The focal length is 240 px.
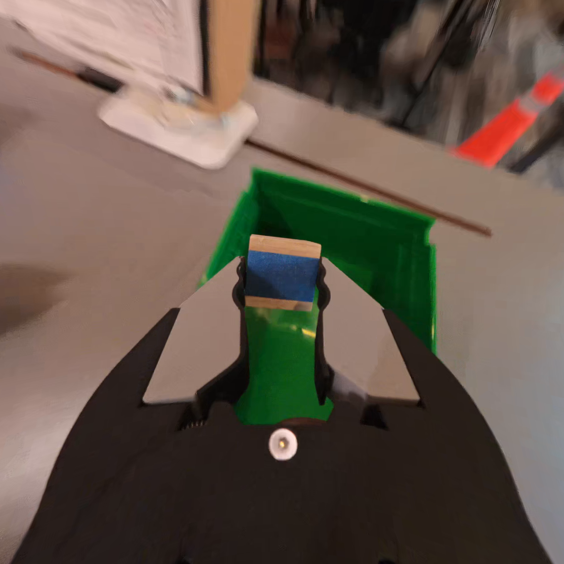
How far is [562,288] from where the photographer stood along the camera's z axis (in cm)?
37.0

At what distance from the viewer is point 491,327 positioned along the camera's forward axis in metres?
0.33

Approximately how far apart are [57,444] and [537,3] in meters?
5.29

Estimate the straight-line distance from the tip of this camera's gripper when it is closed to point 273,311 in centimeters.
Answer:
16.2

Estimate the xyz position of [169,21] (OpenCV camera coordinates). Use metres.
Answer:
(-0.106, -0.244, 0.222)

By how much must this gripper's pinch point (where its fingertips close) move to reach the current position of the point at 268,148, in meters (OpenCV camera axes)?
(-0.023, -0.220, 0.261)

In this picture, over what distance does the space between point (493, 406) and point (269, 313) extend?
0.989ft

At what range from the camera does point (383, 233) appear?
29.6 centimetres

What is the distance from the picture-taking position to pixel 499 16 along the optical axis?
2.52 meters

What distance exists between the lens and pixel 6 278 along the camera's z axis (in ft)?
0.94

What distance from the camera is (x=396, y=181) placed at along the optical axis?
41.7 cm

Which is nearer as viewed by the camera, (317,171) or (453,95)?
(317,171)

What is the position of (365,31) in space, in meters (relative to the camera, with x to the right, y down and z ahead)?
(0.480, -1.432, 1.354)

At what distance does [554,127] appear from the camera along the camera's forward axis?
72.96 inches

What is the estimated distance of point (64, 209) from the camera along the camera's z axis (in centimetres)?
32.9

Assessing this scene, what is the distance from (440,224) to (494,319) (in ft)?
0.54

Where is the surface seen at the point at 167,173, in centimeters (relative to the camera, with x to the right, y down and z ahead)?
(-17.8, -16.9, 37.0)

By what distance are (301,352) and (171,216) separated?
0.26 metres

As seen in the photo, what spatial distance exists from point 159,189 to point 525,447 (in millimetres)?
586

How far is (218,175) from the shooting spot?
38.0cm

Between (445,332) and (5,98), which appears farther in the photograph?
(5,98)

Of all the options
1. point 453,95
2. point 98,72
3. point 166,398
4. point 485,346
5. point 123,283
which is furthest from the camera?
point 453,95

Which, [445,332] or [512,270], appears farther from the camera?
[512,270]

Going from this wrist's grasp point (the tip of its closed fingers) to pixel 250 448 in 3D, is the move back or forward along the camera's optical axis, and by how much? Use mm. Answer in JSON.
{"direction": "back", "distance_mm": 104}

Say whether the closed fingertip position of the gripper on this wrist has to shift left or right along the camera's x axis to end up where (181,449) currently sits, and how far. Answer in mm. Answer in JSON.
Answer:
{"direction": "left", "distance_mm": 20}

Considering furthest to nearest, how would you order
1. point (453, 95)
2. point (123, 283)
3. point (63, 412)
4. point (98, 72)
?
point (453, 95), point (98, 72), point (123, 283), point (63, 412)

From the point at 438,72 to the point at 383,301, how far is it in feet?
8.88
